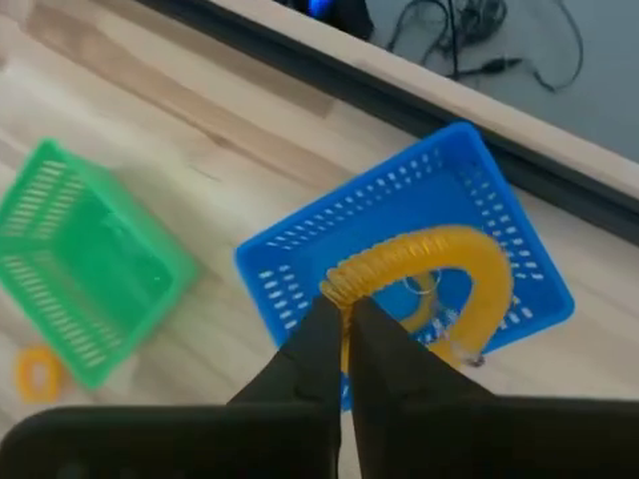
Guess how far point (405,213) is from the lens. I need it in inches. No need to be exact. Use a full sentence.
The z-distance from the camera to point (405,213) is 11 in.

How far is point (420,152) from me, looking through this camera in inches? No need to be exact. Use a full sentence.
From the look of it, point (420,152) is 9 in from the camera.

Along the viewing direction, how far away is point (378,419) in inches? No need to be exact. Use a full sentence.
Point (378,419) is at a depth of 3 in.

